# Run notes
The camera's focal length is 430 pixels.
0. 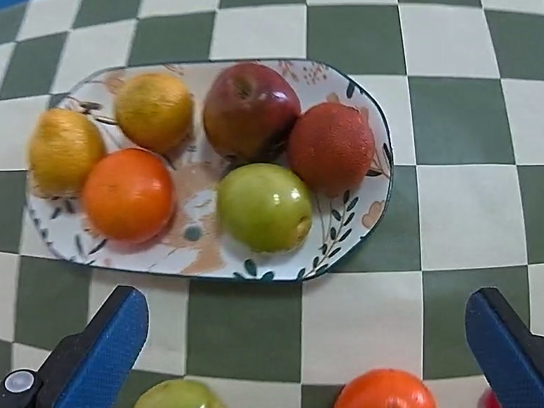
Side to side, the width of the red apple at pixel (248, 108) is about 5.7 cm.
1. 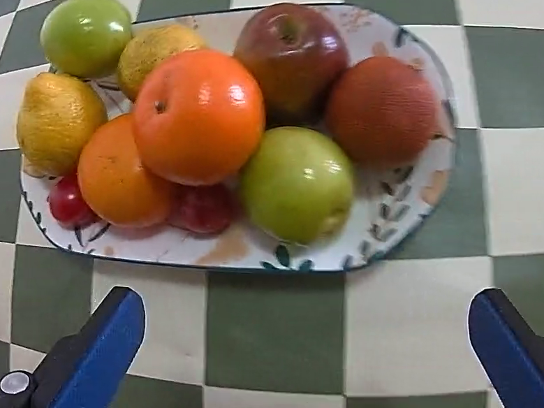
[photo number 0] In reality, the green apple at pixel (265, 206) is 5.7 cm wide.
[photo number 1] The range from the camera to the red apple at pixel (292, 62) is 20.0 cm.
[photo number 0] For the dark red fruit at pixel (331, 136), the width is 5.2 cm.
